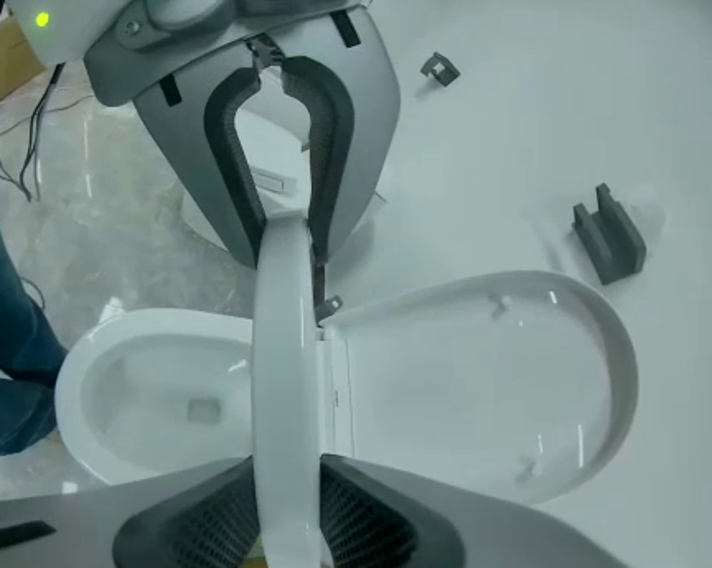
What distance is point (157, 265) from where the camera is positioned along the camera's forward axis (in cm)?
71.0

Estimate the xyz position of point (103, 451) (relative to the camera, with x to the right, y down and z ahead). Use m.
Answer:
(-0.380, 0.251, 0.196)

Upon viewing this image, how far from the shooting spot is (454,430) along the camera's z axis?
14.48 inches

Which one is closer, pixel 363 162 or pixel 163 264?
pixel 363 162

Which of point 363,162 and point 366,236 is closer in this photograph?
point 363,162

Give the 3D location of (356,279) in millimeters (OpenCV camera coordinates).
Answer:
(4, -21, 1032)

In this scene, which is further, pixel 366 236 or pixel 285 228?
pixel 366 236

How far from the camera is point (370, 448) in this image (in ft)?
1.379

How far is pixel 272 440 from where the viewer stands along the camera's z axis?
0.079 m

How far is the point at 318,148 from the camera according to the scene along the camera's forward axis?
0.357 ft

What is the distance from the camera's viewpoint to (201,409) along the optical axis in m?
0.496

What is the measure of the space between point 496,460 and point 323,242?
41.3 centimetres

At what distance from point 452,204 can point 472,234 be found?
0.154 meters

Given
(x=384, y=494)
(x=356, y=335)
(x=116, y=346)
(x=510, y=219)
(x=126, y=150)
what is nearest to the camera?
(x=384, y=494)

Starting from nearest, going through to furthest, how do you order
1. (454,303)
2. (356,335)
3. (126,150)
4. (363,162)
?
(363,162)
(454,303)
(356,335)
(126,150)

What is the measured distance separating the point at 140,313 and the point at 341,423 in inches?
16.75

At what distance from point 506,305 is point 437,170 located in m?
0.738

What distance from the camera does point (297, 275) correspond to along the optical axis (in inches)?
4.12

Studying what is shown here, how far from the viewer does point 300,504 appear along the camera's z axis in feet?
0.244

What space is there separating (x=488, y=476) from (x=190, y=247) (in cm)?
109.6

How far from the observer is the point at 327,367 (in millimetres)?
502

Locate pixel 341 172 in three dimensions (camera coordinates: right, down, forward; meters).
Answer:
(-0.004, -0.046, 0.101)

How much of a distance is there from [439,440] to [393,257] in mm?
675
